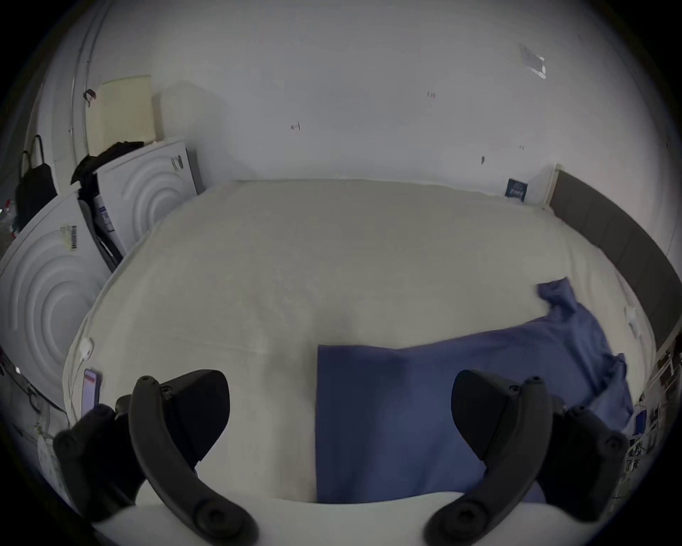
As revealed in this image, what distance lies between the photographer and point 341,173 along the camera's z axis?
3.095 ft

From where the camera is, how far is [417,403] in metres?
0.185

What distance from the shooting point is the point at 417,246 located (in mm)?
411

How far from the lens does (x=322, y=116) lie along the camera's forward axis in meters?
0.760

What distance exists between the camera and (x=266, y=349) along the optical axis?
238 mm

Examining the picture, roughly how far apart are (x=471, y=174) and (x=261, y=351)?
3.975 ft

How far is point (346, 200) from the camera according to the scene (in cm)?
60.8

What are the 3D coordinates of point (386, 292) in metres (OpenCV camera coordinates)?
(0.072, 0.030, 0.313)

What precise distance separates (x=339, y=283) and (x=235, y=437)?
26.4 cm

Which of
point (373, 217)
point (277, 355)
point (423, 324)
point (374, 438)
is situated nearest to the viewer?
point (374, 438)

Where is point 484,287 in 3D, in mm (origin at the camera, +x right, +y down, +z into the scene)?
(271, 25, 319)

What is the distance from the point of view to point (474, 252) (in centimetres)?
40.3

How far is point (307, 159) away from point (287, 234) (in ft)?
2.202

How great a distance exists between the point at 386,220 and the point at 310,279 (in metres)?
0.282

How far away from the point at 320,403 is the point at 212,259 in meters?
0.362

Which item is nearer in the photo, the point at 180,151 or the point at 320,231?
the point at 320,231

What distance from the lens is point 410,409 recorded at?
0.181 m

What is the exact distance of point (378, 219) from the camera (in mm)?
507

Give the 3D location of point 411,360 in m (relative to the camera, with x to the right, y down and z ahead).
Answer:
(0.087, 0.107, 0.226)

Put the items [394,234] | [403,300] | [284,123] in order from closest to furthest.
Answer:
[403,300]
[394,234]
[284,123]

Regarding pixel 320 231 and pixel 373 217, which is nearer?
pixel 320 231

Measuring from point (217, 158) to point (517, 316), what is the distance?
1.400 metres

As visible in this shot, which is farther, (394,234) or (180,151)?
(180,151)
